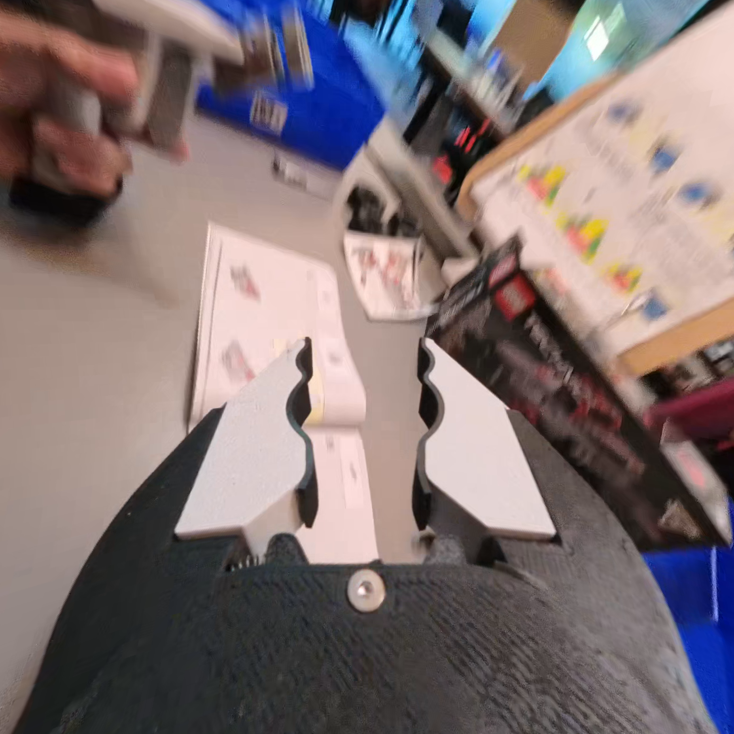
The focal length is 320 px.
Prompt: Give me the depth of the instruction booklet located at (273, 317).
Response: roughly 281 mm

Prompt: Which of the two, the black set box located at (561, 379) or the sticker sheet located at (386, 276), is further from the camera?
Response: the sticker sheet

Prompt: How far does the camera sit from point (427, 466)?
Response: roughly 75 mm

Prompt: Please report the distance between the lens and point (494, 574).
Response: roughly 52 mm

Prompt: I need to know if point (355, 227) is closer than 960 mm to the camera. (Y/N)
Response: Y

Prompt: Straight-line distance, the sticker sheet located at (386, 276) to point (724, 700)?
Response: roughly 636 mm

